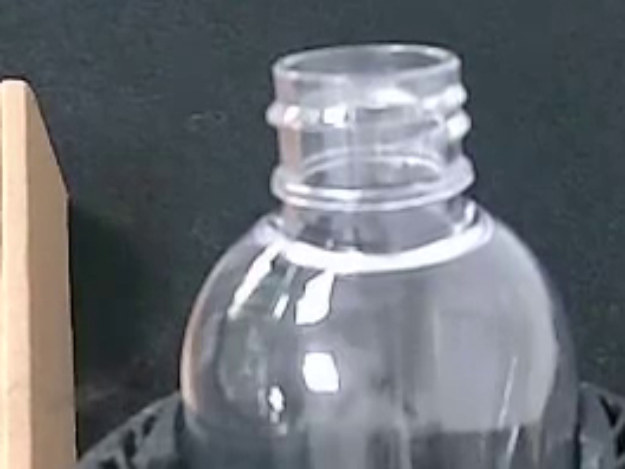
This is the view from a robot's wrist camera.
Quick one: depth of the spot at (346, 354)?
12.4 centimeters, roughly.
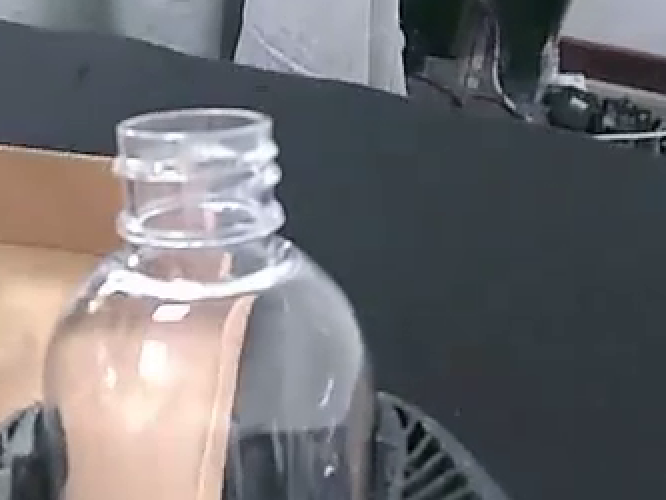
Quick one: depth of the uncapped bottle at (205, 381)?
10.3 centimeters, roughly.
